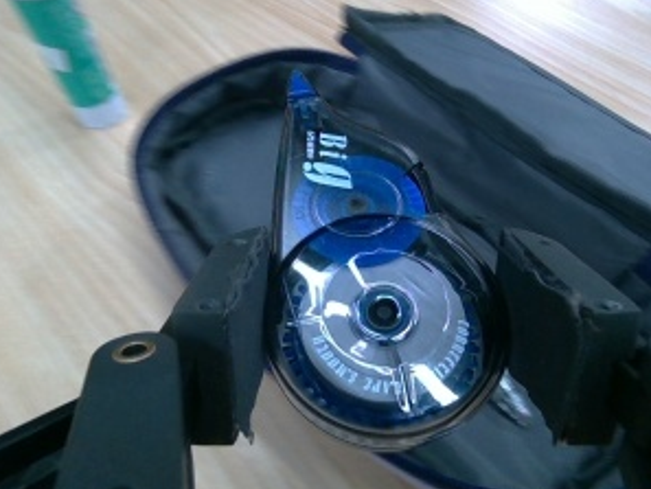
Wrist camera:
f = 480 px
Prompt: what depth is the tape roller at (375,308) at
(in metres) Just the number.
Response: 0.089

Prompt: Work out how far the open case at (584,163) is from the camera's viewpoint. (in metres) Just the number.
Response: 0.172

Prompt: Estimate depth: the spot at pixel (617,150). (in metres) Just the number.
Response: 0.194

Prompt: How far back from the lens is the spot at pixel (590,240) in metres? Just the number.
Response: 0.172

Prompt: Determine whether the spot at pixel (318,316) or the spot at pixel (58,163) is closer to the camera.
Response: spot at pixel (318,316)

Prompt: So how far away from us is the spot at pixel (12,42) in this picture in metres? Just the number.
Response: 0.302

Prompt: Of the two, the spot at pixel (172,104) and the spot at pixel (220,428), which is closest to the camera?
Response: spot at pixel (220,428)

